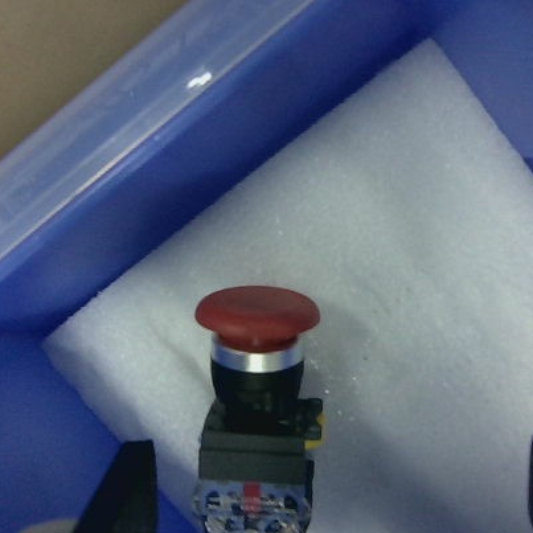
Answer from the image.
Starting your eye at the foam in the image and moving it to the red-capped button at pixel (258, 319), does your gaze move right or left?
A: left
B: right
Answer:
A: left
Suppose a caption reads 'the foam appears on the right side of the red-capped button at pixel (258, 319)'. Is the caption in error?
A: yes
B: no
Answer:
B: no
